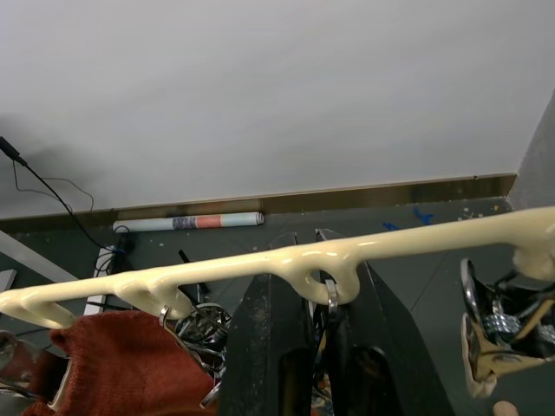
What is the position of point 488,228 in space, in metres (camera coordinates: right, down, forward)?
(0.039, 0.004, 0.062)

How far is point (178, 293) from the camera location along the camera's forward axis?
77 mm

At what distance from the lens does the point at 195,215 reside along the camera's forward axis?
1.174 meters

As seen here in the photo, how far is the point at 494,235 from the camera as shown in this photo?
0.062 metres

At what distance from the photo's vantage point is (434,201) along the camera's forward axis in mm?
1011

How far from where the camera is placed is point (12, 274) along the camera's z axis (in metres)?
1.269

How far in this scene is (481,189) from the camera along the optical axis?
96.0 centimetres

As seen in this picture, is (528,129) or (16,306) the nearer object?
(16,306)

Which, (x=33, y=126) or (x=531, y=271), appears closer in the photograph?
(x=531, y=271)

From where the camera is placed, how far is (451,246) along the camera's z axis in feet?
0.208

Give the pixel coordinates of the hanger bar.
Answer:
[390,246]

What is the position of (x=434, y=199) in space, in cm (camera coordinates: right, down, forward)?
(46.7, -2.3, 100.7)

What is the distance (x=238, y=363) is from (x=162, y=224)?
3.888 ft

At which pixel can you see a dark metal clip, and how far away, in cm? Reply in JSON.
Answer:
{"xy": [329, 298], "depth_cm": 6.7}

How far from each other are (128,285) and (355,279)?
49 millimetres

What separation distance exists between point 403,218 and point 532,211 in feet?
3.268

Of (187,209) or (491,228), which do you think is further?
(187,209)

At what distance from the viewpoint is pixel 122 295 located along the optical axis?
7.6cm

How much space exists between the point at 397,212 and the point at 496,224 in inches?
39.82
